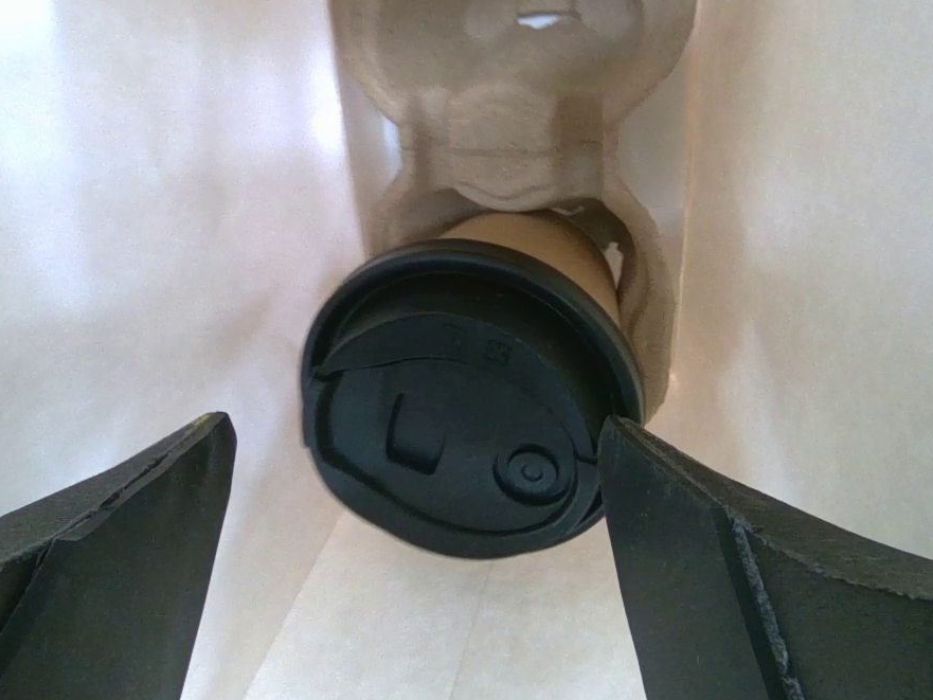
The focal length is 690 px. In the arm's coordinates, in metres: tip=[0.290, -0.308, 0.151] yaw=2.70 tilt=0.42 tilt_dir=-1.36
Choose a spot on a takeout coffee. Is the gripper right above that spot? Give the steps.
Takeout coffee: pixel (465, 417)
Going straight down, the gripper lands at: (431, 407)
Offset right in the image: about 0.008 m
Offset up in the image: about -0.001 m
Image right, in the arm's axes = (cos(yaw), sin(yaw)) = (cos(2.70), sin(2.70)) = (-0.904, 0.427)
Image up, in the arm's axes = (-sin(yaw), cos(yaw)) = (-0.427, -0.904)
Move = offset right * image right + offset up * image up = 0.008 * (-0.904, 0.427) + (-0.001) * (-0.427, -0.904) = (-0.007, 0.004) m
Target = tip + move = (0.290, -0.308) + (-0.007, 0.004) = (0.283, -0.304) m
Length of the move = sqrt((-0.007)^2 + 0.004^2) = 0.008 m
Lined up (within 0.02 m)? 0.008 < 0.02, so yes
